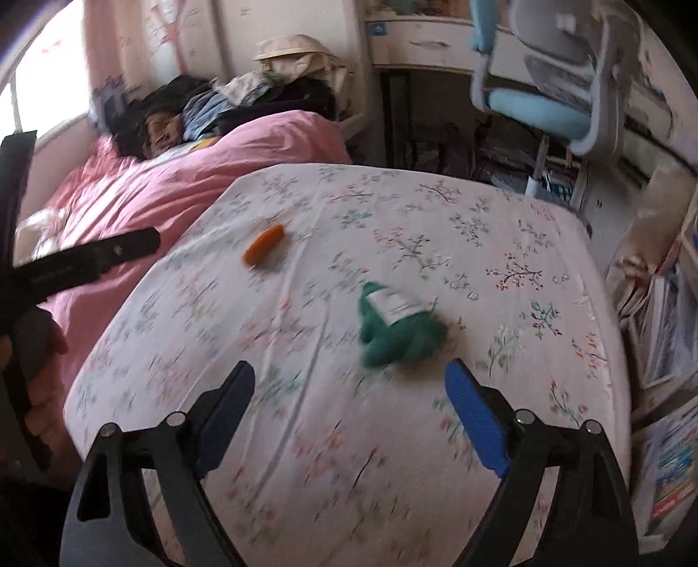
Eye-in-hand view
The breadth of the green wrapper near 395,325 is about 5.6 cm.
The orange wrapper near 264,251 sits 25.6 cm from the camera.
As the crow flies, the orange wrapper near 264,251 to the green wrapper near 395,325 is 15.9 cm.
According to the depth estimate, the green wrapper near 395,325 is 16.1 cm from the camera.
